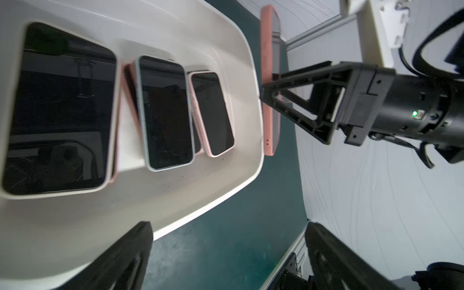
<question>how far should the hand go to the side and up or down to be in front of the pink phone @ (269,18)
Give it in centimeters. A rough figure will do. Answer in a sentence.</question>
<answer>Adjust 4 centimetres right and 11 centimetres up.</answer>
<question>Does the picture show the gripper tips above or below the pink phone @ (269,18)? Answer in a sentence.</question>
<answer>In the picture, the gripper tips are below the pink phone @ (269,18).</answer>
